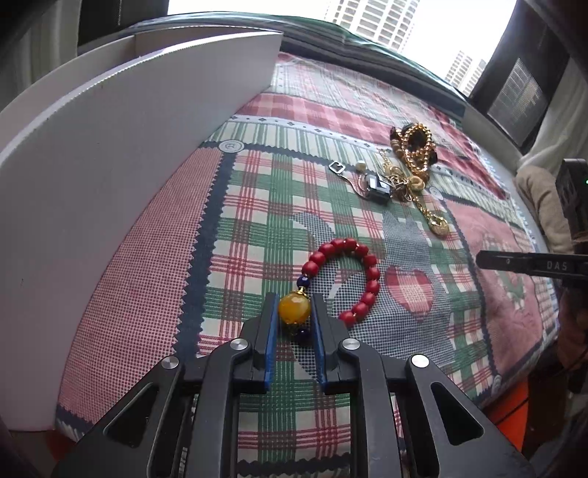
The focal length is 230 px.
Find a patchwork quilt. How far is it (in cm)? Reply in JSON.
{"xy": [229, 233], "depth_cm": 14.0}
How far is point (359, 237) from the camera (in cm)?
16.4
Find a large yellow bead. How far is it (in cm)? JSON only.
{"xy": [294, 306], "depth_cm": 11.1}
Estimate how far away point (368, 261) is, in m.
0.148
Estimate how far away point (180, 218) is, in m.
0.137
